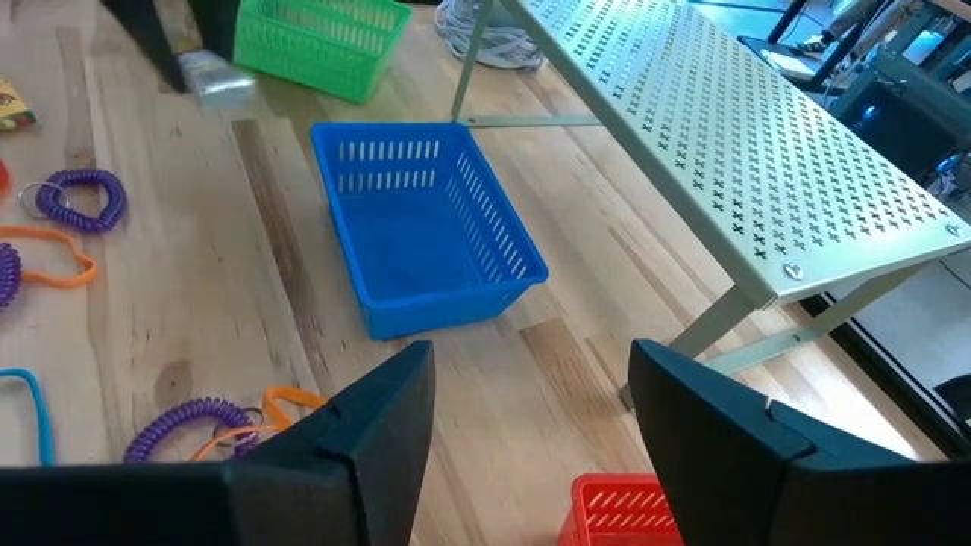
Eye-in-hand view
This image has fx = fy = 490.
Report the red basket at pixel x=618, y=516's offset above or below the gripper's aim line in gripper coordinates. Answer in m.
Down: 0.149 m.
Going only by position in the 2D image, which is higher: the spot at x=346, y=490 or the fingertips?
The fingertips.
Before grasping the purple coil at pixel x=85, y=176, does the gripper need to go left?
Yes.
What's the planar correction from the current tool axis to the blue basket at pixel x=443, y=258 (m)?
Left: 0.049 m, down: 0.060 m.
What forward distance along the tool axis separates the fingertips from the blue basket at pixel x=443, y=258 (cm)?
24.0 cm.
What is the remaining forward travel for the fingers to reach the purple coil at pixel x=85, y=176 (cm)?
21.4 cm.
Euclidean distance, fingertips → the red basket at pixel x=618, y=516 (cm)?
18.4 cm.
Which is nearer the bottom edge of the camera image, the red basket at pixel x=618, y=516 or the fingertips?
The red basket at pixel x=618, y=516.
